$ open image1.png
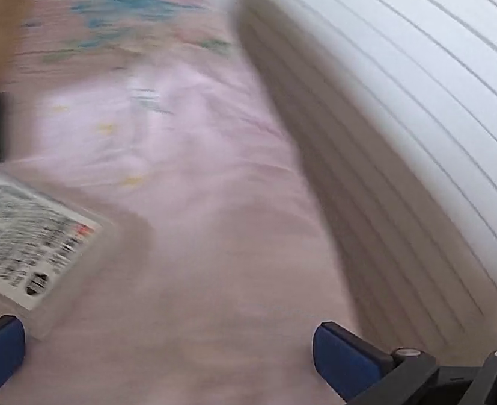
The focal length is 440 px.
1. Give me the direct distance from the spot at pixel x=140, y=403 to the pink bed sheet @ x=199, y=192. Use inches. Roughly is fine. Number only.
4
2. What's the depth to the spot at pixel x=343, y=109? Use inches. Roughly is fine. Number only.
16
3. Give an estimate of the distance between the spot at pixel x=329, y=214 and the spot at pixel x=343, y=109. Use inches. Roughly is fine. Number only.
4
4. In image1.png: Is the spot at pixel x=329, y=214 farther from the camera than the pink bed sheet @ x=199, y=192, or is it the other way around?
spot at pixel x=329, y=214
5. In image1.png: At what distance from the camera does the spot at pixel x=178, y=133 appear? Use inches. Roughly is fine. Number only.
9
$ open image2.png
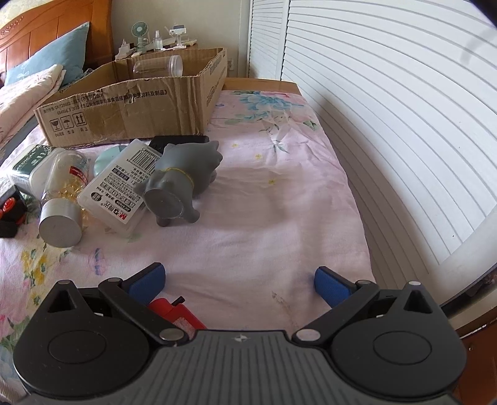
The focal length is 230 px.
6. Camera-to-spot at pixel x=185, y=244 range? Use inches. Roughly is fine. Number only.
7
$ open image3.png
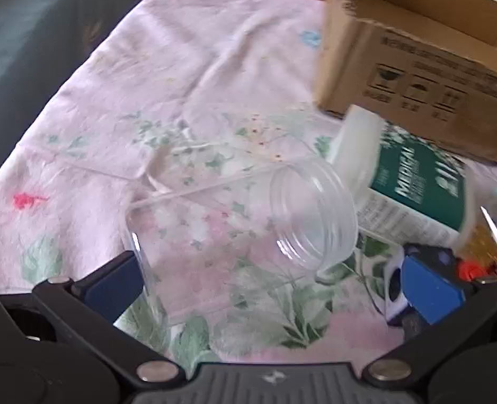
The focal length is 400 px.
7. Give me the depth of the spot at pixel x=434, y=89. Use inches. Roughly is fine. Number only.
9
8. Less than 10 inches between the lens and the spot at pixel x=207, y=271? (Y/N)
Y.
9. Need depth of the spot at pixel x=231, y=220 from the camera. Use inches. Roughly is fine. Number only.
8
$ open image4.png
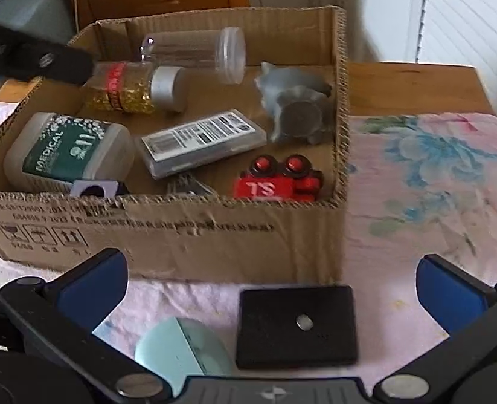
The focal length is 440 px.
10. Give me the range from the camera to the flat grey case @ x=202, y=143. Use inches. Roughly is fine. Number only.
12
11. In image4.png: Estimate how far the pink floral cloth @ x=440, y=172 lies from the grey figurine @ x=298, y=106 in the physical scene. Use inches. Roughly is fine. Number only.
5
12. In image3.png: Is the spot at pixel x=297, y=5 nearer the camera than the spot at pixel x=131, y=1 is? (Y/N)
Y.
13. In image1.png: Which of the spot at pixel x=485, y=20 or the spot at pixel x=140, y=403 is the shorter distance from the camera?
spot at pixel x=140, y=403
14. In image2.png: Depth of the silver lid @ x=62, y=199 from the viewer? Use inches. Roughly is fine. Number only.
6
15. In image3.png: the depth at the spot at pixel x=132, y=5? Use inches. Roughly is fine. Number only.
34
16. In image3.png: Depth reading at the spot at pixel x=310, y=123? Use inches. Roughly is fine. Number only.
10
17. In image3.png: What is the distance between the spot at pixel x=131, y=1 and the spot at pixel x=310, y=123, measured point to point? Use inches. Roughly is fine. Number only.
31
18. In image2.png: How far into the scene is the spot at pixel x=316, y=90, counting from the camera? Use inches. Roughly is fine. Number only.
19
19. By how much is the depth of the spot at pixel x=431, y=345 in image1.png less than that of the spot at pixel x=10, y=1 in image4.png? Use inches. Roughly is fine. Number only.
24
